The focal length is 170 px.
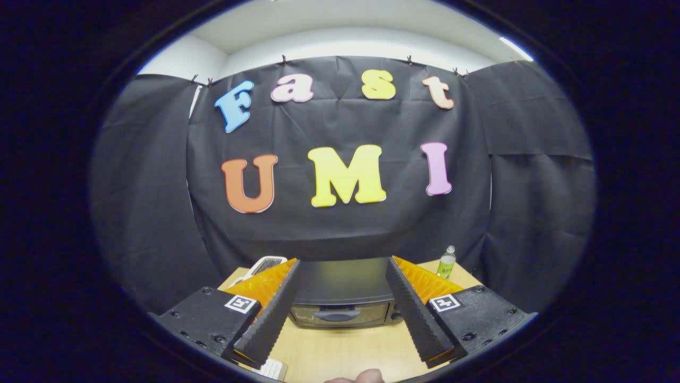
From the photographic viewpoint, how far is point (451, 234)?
821 millimetres

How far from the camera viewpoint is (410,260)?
0.816m

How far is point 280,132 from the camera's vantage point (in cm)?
74.5

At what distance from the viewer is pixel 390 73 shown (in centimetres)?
76.5

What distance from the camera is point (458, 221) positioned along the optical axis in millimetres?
816

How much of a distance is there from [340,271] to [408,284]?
1.395 feet

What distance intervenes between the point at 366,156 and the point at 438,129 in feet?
1.535

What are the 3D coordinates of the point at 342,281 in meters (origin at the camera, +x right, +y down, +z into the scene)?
(-0.007, 0.276, 0.415)

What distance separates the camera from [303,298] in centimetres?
33.5

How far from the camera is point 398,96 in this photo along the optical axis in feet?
2.564

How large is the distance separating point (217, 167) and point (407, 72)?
4.309 feet

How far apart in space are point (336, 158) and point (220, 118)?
2.456 feet

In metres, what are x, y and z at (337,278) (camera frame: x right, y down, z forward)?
(-0.021, 0.274, 0.428)

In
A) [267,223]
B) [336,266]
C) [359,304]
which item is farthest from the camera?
[267,223]

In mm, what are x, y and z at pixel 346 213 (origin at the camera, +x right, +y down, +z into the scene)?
(8, 100, 781)

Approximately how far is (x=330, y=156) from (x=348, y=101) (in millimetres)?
357

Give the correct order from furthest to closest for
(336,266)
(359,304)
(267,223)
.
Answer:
(267,223) → (336,266) → (359,304)

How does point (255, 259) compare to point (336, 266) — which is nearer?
point (336, 266)

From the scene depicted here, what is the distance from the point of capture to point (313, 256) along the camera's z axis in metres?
0.758

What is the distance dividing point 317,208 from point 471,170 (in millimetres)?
903

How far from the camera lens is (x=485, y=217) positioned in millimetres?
807

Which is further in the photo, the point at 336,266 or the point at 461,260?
the point at 461,260

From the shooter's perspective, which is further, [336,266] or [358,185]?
[358,185]
